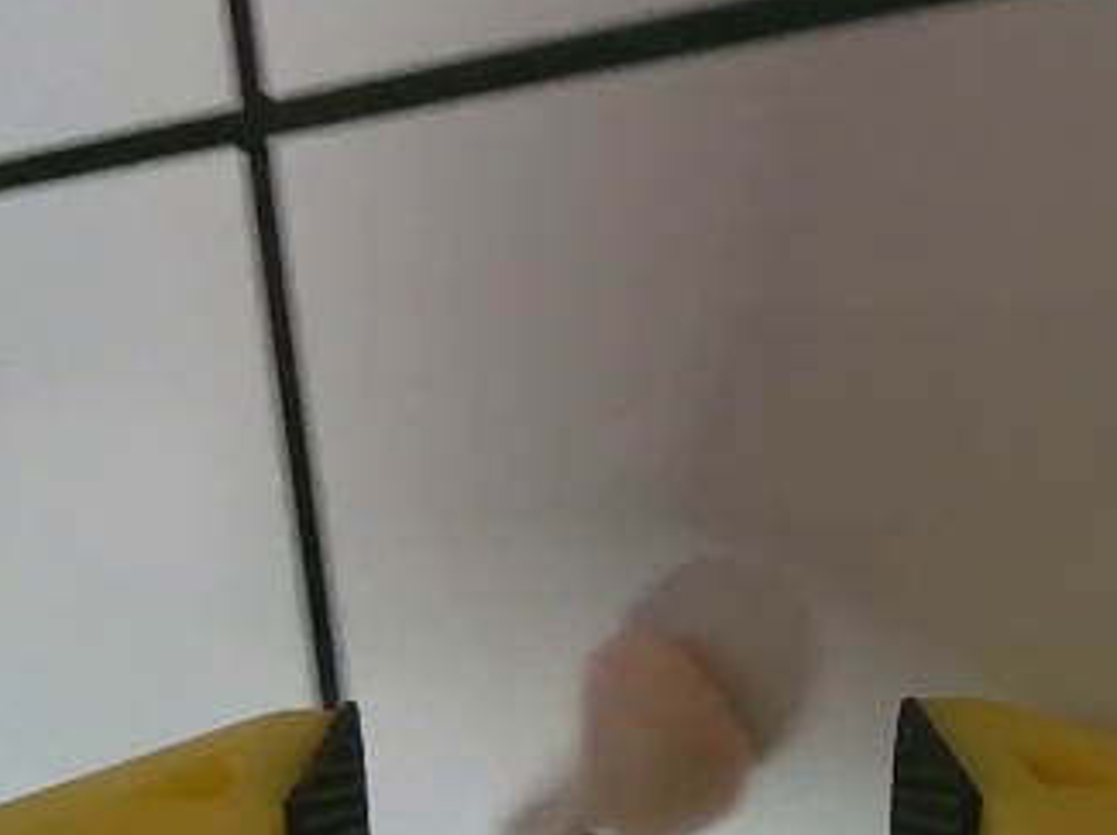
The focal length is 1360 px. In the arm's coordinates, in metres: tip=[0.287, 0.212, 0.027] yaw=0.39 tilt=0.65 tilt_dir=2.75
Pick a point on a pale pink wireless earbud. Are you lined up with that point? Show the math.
Pale pink wireless earbud: pixel (651, 761)
Where the gripper would land if it went straight down: (745, 688)
Offset right in the image ≈ -0.009 m
Offset up in the image ≈ -0.008 m
Image right, in the arm's axes = (cos(yaw), sin(yaw)) = (cos(0.39), sin(0.39)) = (0.925, 0.380)
Image up, in the arm's axes = (-sin(yaw), cos(yaw)) = (-0.380, 0.925)
Move = offset right × image right + offset up × image up = -0.009 × (0.925, 0.380) + (-0.008) × (-0.380, 0.925) = (-0.005, -0.011) m
New position = tip + move = (0.287, 0.212) + (-0.005, -0.011) = (0.282, 0.201) m
Length of the move = √((-0.005)² + (-0.011)²) = 0.012 m
Lined up (within 0.02 m)? 0.012 < 0.02, so yes
